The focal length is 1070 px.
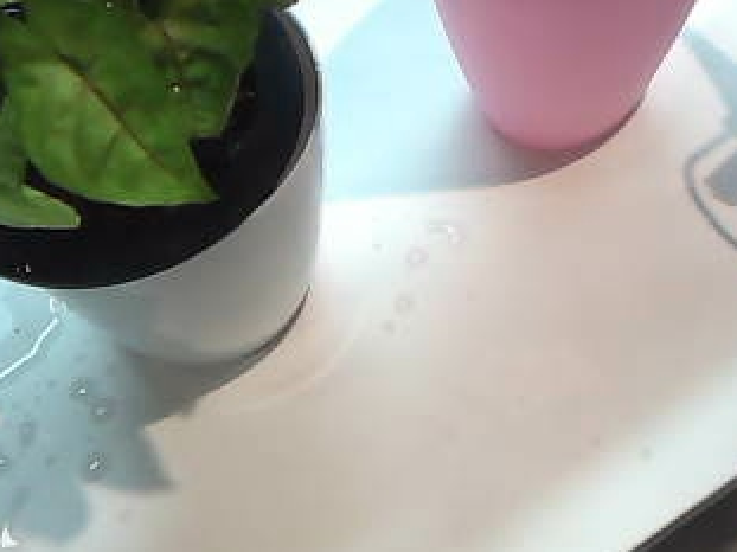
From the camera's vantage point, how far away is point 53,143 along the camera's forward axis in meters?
0.263

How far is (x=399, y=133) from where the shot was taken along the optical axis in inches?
20.33

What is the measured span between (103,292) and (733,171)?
299mm

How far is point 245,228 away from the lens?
1.145 feet

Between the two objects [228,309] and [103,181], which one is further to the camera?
[228,309]

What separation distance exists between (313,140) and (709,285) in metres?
0.202

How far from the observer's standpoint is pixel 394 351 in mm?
460

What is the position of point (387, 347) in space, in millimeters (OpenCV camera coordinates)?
(8, 31, 461)

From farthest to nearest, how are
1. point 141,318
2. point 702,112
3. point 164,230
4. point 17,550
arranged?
point 702,112
point 17,550
point 141,318
point 164,230

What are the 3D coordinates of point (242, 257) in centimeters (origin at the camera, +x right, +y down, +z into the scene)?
(-4.2, -0.6, 36.4)

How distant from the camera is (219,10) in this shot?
0.937ft

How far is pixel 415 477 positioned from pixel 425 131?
173 millimetres

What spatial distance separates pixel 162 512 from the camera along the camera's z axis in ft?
1.422

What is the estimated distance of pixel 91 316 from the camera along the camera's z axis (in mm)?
379

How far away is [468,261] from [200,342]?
0.128 meters

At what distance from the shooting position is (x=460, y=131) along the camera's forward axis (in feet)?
1.689

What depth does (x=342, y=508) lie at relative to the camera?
42.8cm

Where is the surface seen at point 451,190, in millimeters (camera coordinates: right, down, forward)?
(39, -40, 499)

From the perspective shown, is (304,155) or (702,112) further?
(702,112)

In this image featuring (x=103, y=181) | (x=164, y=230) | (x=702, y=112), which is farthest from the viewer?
(x=702, y=112)

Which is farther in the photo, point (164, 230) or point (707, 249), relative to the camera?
point (707, 249)

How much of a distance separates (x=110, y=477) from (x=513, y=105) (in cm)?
22.7

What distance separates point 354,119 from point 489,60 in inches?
4.32
